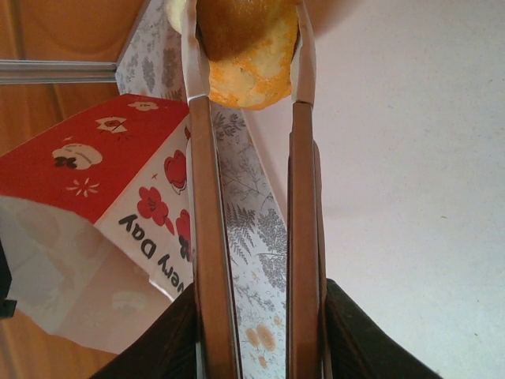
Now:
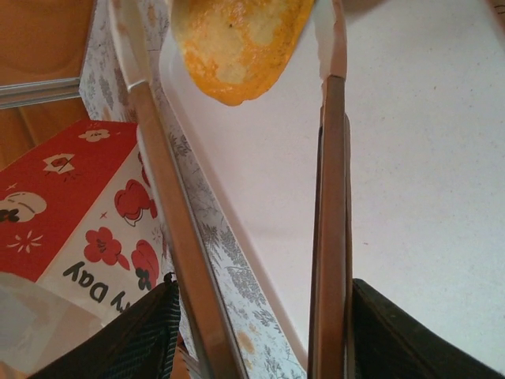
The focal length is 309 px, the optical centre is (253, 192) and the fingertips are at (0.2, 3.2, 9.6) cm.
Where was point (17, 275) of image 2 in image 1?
[77, 214]
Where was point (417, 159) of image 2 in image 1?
out of view
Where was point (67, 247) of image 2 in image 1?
[122, 198]
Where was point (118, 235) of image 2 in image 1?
[166, 199]
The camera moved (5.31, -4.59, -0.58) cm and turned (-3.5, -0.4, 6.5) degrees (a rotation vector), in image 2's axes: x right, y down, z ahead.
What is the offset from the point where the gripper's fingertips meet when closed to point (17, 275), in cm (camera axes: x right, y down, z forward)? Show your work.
Same point in image 1: (77, 214)
Lens distortion: small
Corrected for the turn = (77, 214) rotated by (3.5, 0.4, -6.5) degrees = (83, 215)
Shift in x = 83 - 17 = 66 px
Pixels from centre = 83 - 253 = -170 px
Depth = (focal length * move right - pixels from centre * move ahead) / shift = (309 * 5.31 - (-170) * (-0.58)) / 66 = (1640.79 - 98.6) / 66 = 1542.19 / 66 = 23.4 cm
Right of the camera ≈ -18.2 cm
Down from the camera ≈ 6.3 cm
Offset = (right, down, depth) - fingertips = (-18.2, 6.3, 23.4) - (0.2, 3.2, 9.6) = (-18.4, 3.1, 13.8) cm
Between the fingers? no
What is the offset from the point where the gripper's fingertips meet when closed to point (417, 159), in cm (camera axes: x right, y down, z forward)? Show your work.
Same point in image 1: out of view, so can't triangulate
Estimated depth ≈ 16.4 cm
Right of the camera = (x - centre x) * depth / focal length = (417 - 253) * 16.4 / 309 = 8.7 cm
Down from the camera = (y - centre y) * depth / focal length = (159 - 192) * 16.4 / 309 = -1.8 cm
Offset = (right, down, depth) - fingertips = (8.7, -1.8, 16.4) - (0.2, 3.2, 9.6) = (8.5, -5.0, 6.8) cm
Between the fingers? no
